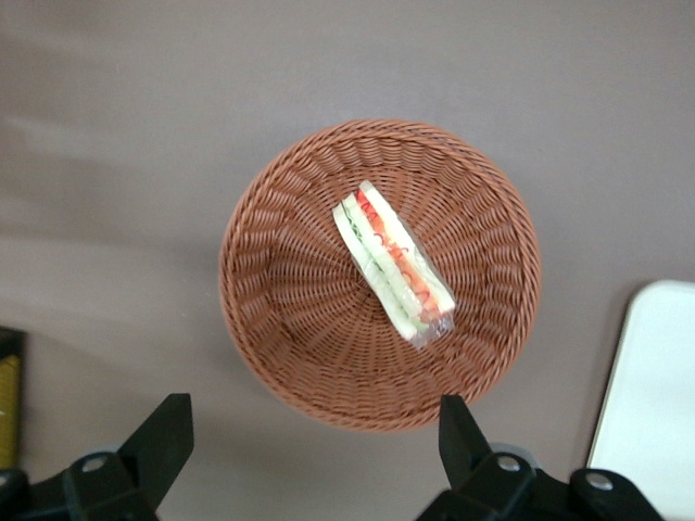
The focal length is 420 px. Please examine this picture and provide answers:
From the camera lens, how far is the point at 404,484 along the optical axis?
1.593ft

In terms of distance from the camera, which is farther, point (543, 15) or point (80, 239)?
point (80, 239)

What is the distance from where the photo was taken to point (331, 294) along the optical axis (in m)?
0.434

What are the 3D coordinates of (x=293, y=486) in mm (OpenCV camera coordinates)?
(-66, 257, 489)

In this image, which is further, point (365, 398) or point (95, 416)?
point (95, 416)

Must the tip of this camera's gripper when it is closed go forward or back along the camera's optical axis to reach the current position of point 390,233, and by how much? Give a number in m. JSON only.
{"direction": "forward", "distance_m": 0.188}

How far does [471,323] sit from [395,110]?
0.227 meters

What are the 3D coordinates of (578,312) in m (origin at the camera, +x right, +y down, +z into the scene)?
(0.242, 0.049, 0.444)

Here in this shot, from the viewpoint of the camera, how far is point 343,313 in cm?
43.7

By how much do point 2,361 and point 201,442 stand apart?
22.0 centimetres

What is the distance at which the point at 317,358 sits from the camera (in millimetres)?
442

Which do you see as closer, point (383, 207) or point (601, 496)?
point (601, 496)

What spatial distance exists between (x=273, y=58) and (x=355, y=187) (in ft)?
0.485

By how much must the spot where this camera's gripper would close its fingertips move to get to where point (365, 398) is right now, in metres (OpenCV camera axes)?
(0.027, 0.083, 0.265)

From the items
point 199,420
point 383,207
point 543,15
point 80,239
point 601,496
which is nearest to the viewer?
point 601,496

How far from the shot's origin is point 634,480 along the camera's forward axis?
0.476 meters

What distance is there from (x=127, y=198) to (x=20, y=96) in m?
0.140

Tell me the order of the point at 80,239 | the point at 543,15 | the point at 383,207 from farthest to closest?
the point at 80,239
the point at 543,15
the point at 383,207

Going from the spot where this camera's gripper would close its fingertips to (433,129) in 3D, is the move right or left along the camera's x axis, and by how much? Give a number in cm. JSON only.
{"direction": "right", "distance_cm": 8.3}

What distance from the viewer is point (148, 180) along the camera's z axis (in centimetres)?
42.8

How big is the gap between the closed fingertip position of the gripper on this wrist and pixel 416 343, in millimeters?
172

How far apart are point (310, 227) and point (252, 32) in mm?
194

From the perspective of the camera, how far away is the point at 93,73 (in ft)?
1.348

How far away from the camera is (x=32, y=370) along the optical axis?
18.45 inches

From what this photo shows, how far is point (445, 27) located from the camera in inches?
15.64

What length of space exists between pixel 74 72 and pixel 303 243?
0.919 ft

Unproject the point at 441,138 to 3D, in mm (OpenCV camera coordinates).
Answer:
(78, -110, 362)
